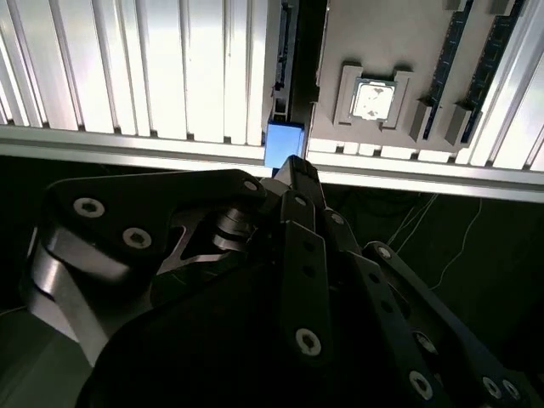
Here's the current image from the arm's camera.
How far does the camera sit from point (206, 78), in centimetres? Roughly 32.7 centimetres
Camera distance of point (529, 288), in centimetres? Roughly 152.2 centimetres
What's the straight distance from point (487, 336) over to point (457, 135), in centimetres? Roughly 183.7 centimetres
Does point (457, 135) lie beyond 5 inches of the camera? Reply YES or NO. YES
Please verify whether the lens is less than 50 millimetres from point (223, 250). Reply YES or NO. NO
